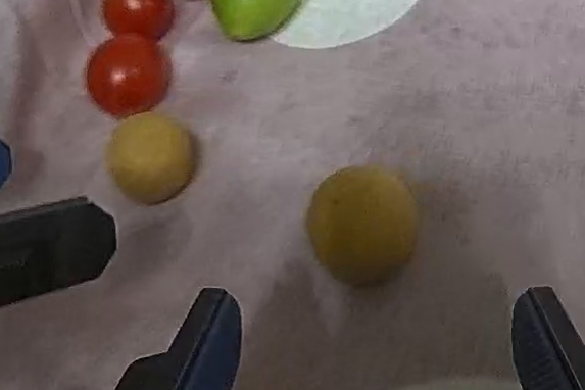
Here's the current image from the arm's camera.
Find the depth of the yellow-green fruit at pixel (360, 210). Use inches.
6 in
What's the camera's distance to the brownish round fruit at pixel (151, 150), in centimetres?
17 cm
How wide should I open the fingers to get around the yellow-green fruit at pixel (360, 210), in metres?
0.03 m
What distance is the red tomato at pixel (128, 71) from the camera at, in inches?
8 in
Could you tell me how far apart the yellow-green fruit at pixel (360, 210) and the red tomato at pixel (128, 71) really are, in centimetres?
10 cm
